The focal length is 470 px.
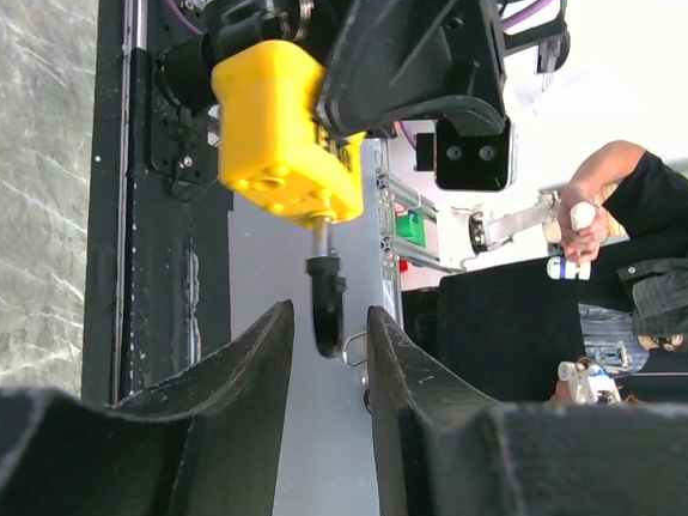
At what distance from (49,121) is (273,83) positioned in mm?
324

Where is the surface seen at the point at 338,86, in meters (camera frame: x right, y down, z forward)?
(-0.002, -0.046, 0.125)

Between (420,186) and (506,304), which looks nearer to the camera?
(506,304)

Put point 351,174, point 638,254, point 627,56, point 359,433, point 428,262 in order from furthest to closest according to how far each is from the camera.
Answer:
point 627,56, point 428,262, point 638,254, point 359,433, point 351,174

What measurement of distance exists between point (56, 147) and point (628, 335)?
0.856 meters

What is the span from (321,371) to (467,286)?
0.512 m

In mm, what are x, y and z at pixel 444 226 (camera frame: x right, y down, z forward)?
(231, -72, 1077)

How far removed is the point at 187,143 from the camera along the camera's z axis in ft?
1.529

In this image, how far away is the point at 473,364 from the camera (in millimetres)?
950

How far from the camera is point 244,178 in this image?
0.397 feet

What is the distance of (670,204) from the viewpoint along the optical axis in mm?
790

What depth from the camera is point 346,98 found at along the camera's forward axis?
12.7cm

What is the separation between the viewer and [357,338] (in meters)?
0.724

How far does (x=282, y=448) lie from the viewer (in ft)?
1.768

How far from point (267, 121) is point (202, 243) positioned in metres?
0.378

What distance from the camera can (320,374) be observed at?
2.056ft

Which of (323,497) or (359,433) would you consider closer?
(323,497)

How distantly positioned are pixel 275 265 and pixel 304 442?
221 mm

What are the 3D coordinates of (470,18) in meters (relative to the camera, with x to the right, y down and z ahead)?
(0.046, -0.086, 0.168)

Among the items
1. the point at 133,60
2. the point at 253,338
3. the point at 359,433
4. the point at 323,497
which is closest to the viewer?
the point at 253,338

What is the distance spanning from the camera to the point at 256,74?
0.121 metres

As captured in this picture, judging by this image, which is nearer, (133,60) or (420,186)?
(133,60)

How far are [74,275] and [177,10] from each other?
29.4 centimetres
